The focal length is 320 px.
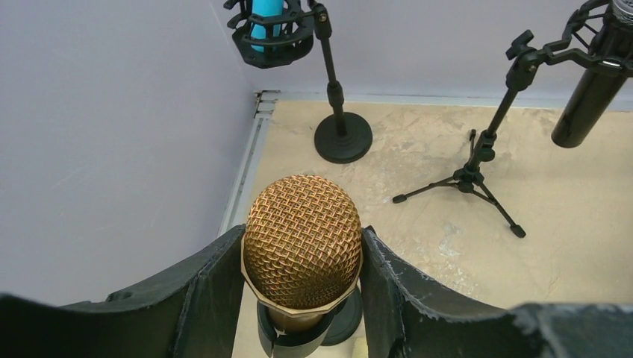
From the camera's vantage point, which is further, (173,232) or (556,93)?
(556,93)

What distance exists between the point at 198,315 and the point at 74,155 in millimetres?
346

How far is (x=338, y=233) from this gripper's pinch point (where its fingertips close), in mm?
36

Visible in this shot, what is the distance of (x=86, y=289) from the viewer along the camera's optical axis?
0.361m

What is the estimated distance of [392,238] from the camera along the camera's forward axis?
0.517 meters

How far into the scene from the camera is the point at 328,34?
393 mm

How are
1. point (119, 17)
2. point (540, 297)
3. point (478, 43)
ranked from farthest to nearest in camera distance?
point (478, 43) → point (540, 297) → point (119, 17)

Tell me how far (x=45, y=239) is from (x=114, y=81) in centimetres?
18.6

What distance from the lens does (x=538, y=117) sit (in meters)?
0.571

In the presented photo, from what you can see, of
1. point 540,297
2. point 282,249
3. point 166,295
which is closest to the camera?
point 166,295

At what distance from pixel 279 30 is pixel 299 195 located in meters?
0.269

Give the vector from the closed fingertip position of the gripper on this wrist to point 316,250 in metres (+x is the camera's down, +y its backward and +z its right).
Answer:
(0.000, 0.036, 0.006)

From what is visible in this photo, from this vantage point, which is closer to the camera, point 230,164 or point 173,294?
point 173,294

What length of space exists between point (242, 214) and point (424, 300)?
21.44 inches

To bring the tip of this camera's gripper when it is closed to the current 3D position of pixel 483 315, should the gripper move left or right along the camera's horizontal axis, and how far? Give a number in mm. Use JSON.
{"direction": "right", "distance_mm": 29}

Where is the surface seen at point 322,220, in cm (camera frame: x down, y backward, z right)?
(1.4, -11.6, 0.0)

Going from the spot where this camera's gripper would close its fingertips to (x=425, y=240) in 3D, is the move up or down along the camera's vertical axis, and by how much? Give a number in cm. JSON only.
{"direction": "down", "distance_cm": 6.9}

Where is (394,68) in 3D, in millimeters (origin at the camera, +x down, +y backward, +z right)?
(-213, -600, 137)

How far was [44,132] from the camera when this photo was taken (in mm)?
303

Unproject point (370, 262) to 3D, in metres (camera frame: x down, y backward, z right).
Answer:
(0.028, -0.113, 0.017)

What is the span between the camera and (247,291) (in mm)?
517

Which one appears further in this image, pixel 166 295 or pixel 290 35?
pixel 290 35

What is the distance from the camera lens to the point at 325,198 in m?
0.120

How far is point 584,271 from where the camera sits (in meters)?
0.453

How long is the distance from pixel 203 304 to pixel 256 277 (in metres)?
0.032

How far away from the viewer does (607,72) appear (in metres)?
0.269

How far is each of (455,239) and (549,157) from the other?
22.0 centimetres
